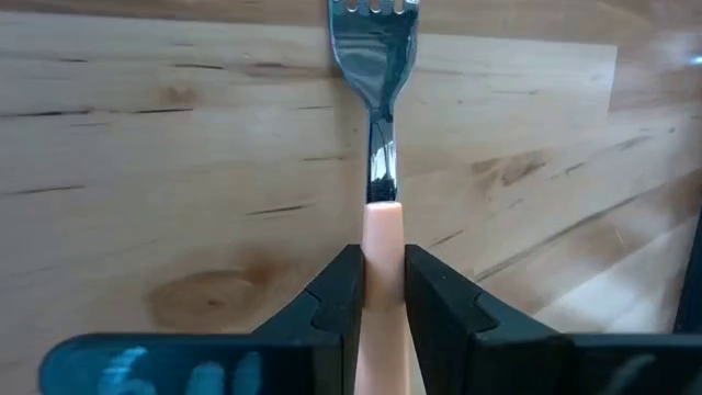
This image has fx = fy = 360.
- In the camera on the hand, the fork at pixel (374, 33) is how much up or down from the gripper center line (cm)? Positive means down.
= -6.5
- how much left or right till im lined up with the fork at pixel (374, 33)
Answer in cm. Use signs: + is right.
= -0.5
